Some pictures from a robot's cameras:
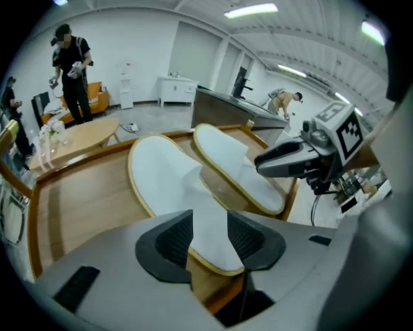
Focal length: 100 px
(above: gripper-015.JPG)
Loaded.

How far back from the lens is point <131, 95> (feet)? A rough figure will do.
6 ft

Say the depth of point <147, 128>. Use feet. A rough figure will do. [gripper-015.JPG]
5 ft

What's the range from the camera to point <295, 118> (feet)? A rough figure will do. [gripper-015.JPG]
11 ft

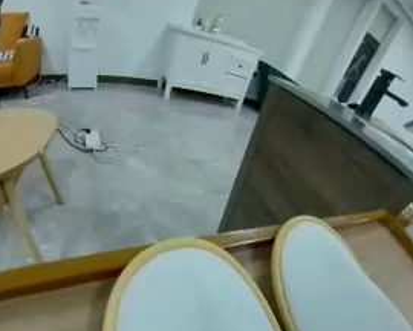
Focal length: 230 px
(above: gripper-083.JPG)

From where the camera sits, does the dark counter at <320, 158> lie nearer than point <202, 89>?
Yes

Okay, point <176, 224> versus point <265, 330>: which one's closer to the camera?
Point <265, 330>

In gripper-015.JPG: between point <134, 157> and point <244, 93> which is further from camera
Point <244, 93>

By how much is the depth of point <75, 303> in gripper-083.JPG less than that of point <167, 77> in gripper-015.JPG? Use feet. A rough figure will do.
5 ft

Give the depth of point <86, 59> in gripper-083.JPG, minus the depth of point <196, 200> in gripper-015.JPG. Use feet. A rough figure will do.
7 ft

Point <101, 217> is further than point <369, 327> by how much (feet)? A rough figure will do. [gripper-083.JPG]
3 ft

